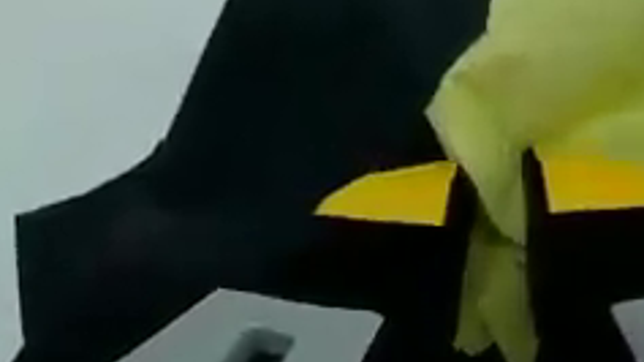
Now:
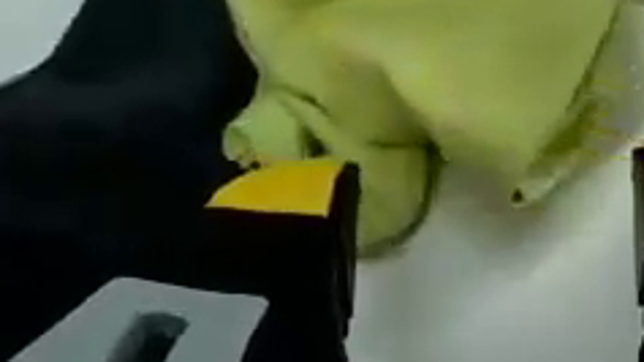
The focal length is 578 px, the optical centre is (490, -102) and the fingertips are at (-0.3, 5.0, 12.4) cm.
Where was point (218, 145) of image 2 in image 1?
[450, 335]
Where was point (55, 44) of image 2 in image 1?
[164, 136]
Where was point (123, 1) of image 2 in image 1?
[254, 77]
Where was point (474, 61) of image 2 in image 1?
out of view
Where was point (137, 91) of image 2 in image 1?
[289, 226]
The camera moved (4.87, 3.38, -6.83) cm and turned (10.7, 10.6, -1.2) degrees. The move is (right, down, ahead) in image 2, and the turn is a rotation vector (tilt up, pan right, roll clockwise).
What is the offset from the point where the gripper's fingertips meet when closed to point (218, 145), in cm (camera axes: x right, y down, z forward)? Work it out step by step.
Match in image 1: (450, 335)
Lens distortion: too large to triangulate
Depth by eye ~ 15.0 cm
Right of the camera ~ -8.3 cm
Down from the camera ~ 7.5 cm
Offset = (right, down, depth) - fingertips = (-8.3, 7.5, 15.0) - (-0.3, 5.0, 12.4) = (-8.0, 2.5, 2.6) cm
Would the fingertips close on that exact spot? no
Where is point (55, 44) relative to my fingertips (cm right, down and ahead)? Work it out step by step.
Match in image 1: (164, 136)
Lens distortion: large, but it mostly cancels out here
With the camera's turn undone = (164, 136) rotated by (-10.7, -10.6, 1.2) degrees = (-54, 314)
Parallax in y = 314 - 44 = 270 px
Pixels from centre = 314 - (-102) = 416 px
Depth = (focal length * move down - pixels from centre * move ahead) / parallax = (578 * 3.38 - 416 * (-6.83)) / 270 = (1953.64 - (-2841.28)) / 270 = 4794.92 / 270 = 17.8 cm
Right of the camera ~ -17.5 cm
Down from the camera ~ 5.8 cm
Offset = (right, down, depth) - fingertips = (-17.5, 5.8, 17.8) - (-0.3, 5.0, 12.4) = (-17.2, 0.8, 5.4) cm
Would the fingertips close on that exact spot? no
